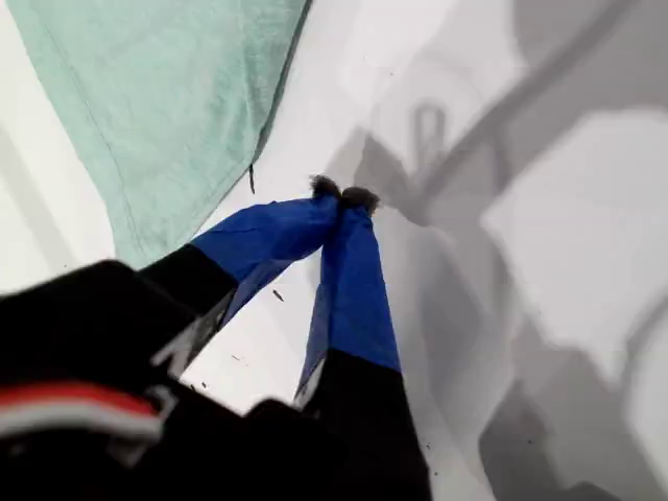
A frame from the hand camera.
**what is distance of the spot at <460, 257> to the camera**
Roughly 162 mm.

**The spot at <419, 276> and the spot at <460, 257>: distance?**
Roughly 17 mm.

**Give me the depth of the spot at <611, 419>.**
Roughly 144 mm.

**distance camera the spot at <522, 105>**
Roughly 138 mm.

